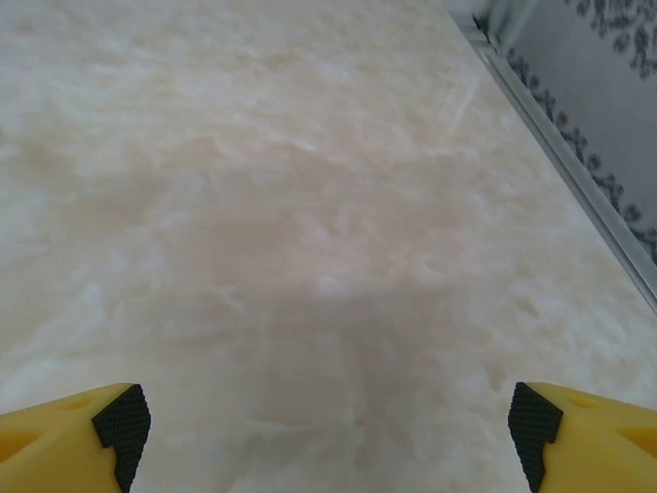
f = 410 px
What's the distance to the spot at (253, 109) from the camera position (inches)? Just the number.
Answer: 11.1
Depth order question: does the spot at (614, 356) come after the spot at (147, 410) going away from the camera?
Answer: Yep.
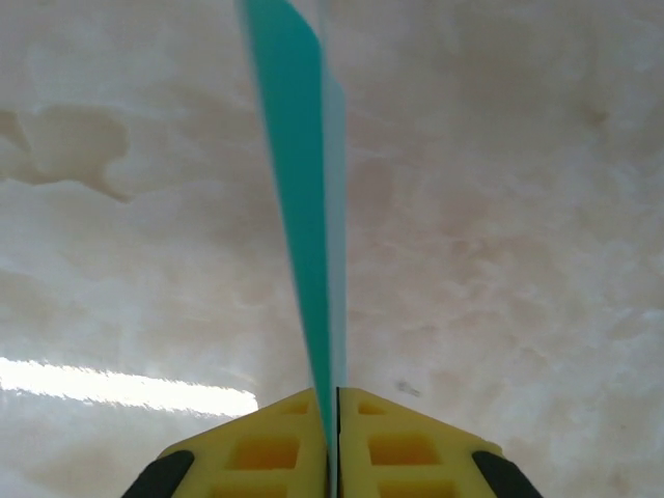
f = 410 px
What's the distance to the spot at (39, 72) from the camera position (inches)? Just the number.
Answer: 4.8
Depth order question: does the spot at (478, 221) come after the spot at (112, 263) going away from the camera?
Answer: Yep.
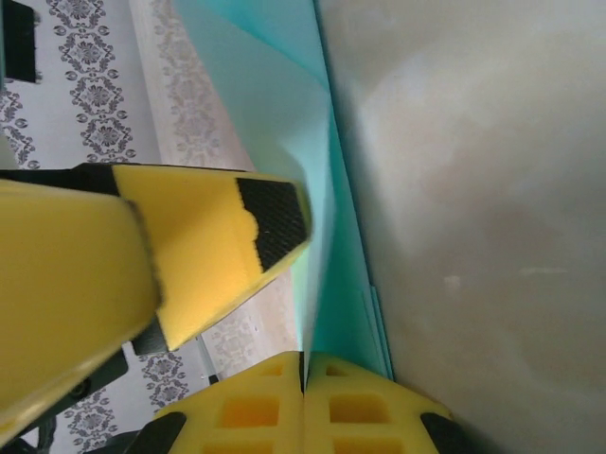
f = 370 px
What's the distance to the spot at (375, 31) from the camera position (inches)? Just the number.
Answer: 2.4
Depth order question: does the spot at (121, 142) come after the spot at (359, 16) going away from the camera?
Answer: Yep.
